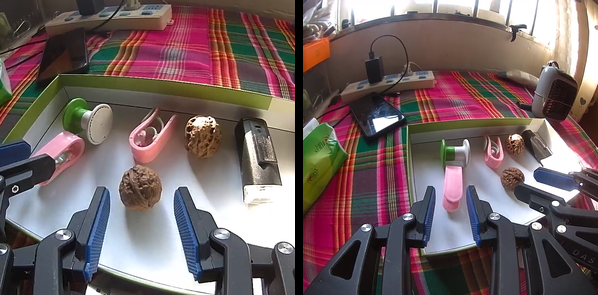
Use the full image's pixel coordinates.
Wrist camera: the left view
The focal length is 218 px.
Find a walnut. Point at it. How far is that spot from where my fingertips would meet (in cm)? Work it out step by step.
Where the fingertips would meet: at (142, 198), depth ≈ 12.9 cm
Walnut: at (139, 189), depth ≈ 13.1 cm
Ahead = object depth − fingertip depth = 13.1 − 12.9 = 0.2 cm
Right of the fingertips ≈ -0.1 cm
Down from the fingertips ≈ -0.6 cm
Straight-line distance = √(ahead² + right² + down²) = √(0.2² + (-0.1)² + (-0.6)²) = 0.6 cm
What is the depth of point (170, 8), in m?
0.34
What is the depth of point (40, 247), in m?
0.07
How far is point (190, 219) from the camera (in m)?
0.09
